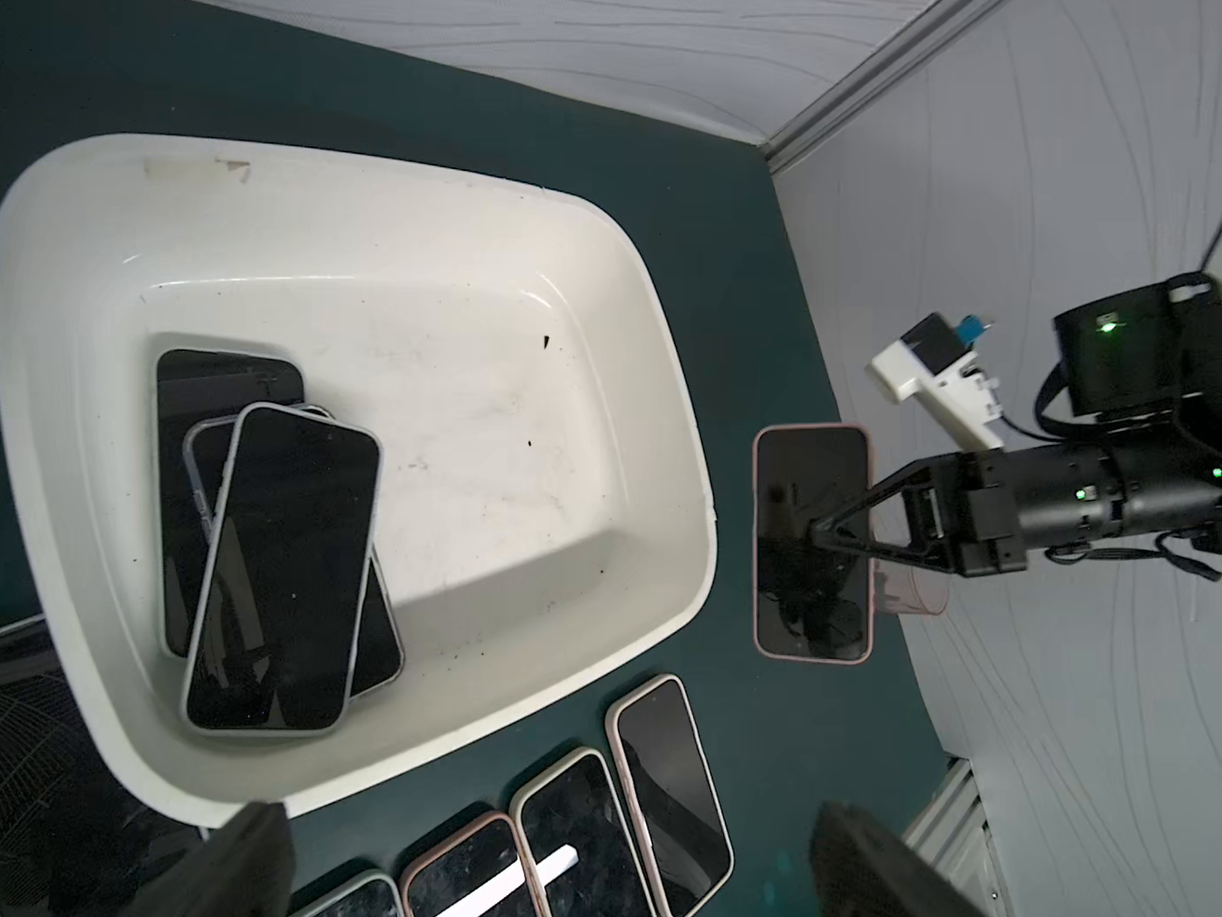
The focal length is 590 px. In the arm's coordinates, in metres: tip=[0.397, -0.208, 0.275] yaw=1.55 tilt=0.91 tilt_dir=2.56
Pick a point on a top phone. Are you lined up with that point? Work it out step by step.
Top phone: pixel (275, 627)
Going straight down, the gripper lands at: (289, 736)
Gap right in the picture ≈ -0.011 m
Gap up in the picture ≈ 0.045 m
Picture right, in the arm's axes = (cos(yaw), sin(yaw)) = (cos(1.55), sin(1.55)) = (0.021, 1.000)
Picture up, in the arm's axes = (-sin(yaw), cos(yaw)) = (-1.000, 0.021)
Move = gap right × picture right + gap up × picture up = -0.011 × (0.021, 1.000) + 0.045 × (-1.000, 0.021) = (-0.045, -0.010) m
Goal = tip + move = (0.397, -0.208) + (-0.045, -0.010) = (0.352, -0.218) m
Distance to move = √((-0.045)² + (-0.010)²) = 0.046 m
Lined up (within 0.02 m)? 0.046 ≥ 0.02, so no
